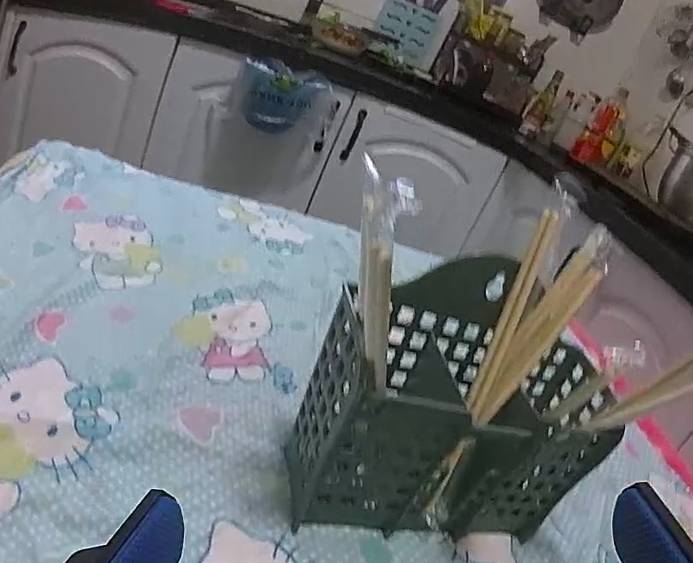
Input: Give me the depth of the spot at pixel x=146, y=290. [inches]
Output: 16.2 in
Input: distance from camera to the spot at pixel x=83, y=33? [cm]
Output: 95.8 cm
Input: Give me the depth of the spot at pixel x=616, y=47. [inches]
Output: 62.9 in
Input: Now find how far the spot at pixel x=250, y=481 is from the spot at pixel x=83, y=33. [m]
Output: 1.073 m
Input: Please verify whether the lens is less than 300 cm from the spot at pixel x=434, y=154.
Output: yes
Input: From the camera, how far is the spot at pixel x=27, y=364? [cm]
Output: 29.2 cm
